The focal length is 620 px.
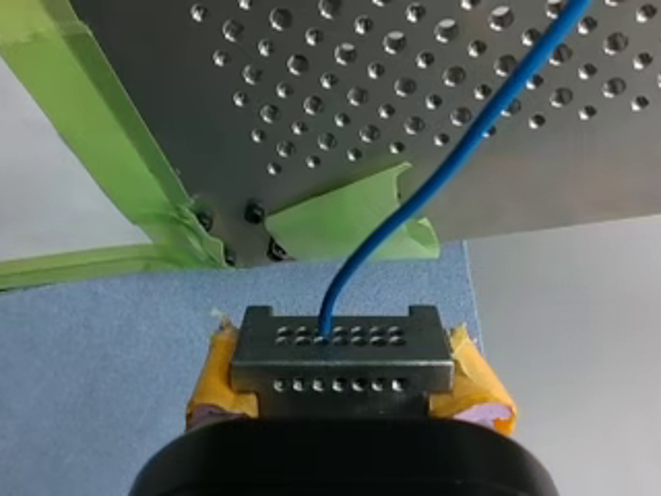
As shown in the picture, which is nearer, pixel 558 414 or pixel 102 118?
pixel 102 118

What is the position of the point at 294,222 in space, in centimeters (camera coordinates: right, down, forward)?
(-1.9, -1.4, 32.6)

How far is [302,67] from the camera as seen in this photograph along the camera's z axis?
263 millimetres

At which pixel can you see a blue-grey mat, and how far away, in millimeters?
(44, 381), 457 millimeters

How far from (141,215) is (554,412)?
0.540 meters

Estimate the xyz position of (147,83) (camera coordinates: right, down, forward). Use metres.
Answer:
(-0.080, -0.072, 0.274)

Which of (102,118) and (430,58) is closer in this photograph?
(430,58)

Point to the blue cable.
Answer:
(451, 160)

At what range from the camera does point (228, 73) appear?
0.266 meters

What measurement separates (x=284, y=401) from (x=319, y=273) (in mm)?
273

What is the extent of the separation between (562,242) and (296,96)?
355mm

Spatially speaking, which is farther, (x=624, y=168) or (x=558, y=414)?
(x=558, y=414)

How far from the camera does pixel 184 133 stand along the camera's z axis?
29.3 centimetres

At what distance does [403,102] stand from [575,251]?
0.340 m

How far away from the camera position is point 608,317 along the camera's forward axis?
0.598 meters

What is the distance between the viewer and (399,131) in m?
0.280

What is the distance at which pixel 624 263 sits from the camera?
55.0 centimetres

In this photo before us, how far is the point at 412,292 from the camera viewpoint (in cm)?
41.3

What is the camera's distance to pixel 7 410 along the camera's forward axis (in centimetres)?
47.1
